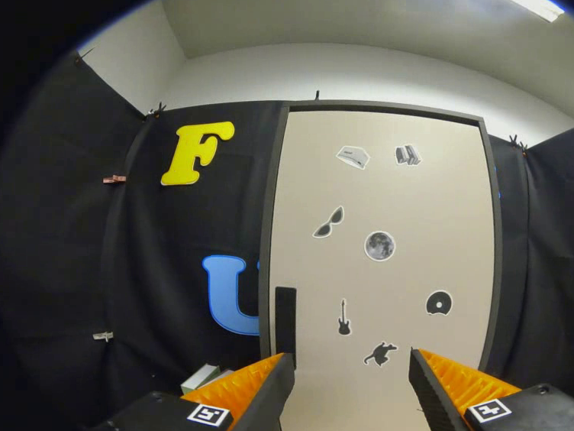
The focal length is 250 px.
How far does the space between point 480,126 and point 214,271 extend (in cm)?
95.2

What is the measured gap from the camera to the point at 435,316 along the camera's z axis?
0.294 meters

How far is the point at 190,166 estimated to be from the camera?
1.037 metres

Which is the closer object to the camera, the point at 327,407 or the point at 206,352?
the point at 327,407

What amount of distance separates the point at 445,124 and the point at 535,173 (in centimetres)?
80.8

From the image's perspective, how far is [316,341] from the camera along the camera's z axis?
0.332 metres

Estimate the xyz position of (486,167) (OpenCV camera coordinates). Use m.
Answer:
(0.329, -0.110, 0.323)

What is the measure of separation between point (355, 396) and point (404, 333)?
157mm

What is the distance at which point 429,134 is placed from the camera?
361 mm

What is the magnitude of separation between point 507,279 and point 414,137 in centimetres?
100.0

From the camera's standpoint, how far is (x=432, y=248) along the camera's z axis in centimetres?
32.0

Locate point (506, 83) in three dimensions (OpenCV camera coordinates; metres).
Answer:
(1.587, -1.361, 1.147)

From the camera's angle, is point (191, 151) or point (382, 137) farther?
point (191, 151)

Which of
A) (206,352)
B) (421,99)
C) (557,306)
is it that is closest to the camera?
(557,306)

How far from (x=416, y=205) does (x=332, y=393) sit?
1.250 ft

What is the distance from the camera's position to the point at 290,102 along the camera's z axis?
0.426 metres

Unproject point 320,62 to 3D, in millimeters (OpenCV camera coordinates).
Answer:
(118, -1100, 1277)

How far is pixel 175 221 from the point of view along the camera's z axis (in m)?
0.993

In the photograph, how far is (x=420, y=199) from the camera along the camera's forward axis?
34.1 centimetres

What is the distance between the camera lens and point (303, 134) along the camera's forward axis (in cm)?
41.2

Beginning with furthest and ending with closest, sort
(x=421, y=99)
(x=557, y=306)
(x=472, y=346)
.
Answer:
(x=421, y=99), (x=557, y=306), (x=472, y=346)

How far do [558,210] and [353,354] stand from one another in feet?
3.137

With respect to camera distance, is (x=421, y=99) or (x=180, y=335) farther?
(x=421, y=99)
